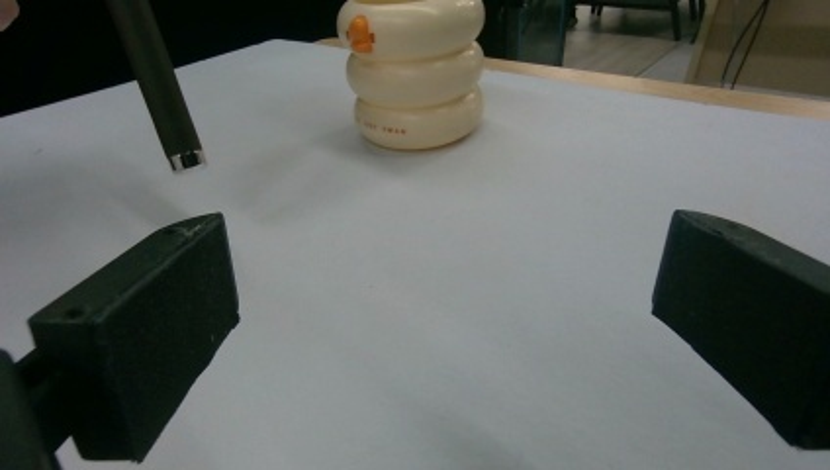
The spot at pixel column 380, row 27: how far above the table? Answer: 88 mm
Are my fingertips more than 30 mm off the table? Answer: yes
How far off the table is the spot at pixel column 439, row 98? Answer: 39 mm
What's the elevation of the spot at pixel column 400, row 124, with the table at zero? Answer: 24 mm
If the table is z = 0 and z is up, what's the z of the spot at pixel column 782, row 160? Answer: 0 mm
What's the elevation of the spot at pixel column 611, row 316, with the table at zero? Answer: 0 mm
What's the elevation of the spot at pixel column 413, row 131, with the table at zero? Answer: 19 mm
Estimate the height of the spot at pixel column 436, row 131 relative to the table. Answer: 16 mm
